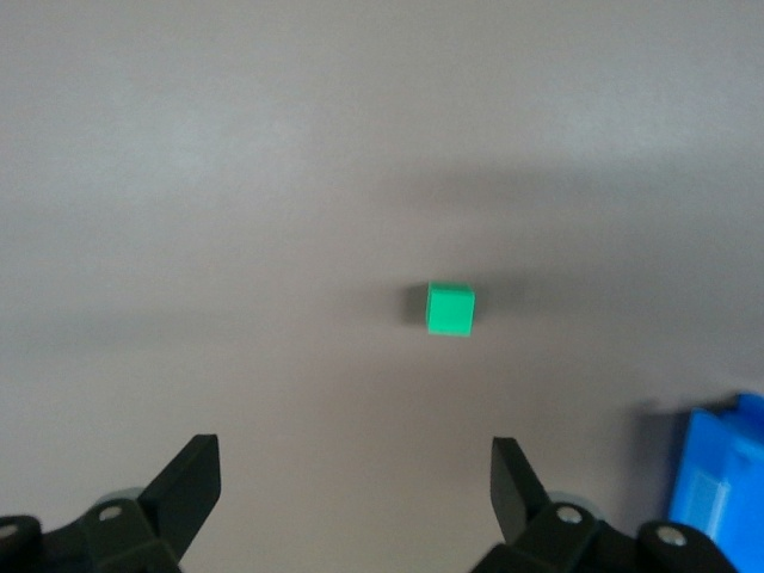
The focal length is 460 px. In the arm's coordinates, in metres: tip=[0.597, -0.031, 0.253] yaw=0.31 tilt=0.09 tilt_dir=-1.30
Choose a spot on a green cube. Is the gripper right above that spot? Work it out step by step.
Green cube: pixel (449, 301)
Spot straight below the gripper: (375, 312)
Offset right in the picture ≈ 0.061 m
Offset up in the picture ≈ 0.016 m
Picture right, in the arm's axes = (cos(yaw), sin(yaw)) = (cos(0.31), sin(0.31)) = (0.952, 0.305)
Picture up, in the arm's axes = (-sin(yaw), cos(yaw)) = (-0.305, 0.952)
Move = offset right × picture right + offset up × picture up = 0.061 × (0.952, 0.305) + 0.016 × (-0.305, 0.952) = (0.053, 0.034) m
Goal = tip + move = (0.597, -0.031) + (0.053, 0.034) = (0.650, 0.003) m
Length of the move = √(0.053² + 0.034²) = 0.063 m
Lined up (within 0.02 m)? 0.063 ≥ 0.02, so no
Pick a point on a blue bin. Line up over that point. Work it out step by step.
Blue bin: pixel (718, 500)
Spot straight below the gripper: (375, 312)
Offset right in the picture ≈ 0.290 m
Offset up in the picture ≈ -0.158 m
Picture right, in the arm's axes = (cos(yaw), sin(yaw)) = (cos(0.31), sin(0.31)) = (0.952, 0.305)
Picture up, in the arm's axes = (-sin(yaw), cos(yaw)) = (-0.305, 0.952)
Move = offset right × picture right + offset up × picture up = 0.290 × (0.952, 0.305) + (-0.158) × (-0.305, 0.952) = (0.324, -0.062) m
Goal = tip + move = (0.597, -0.031) + (0.324, -0.062) = (0.921, -0.093) m
Length of the move = √(0.324² + (-0.062)²) = 0.330 m
Lined up before the move (within 0.02 m)? 0.330 ≥ 0.02, so no
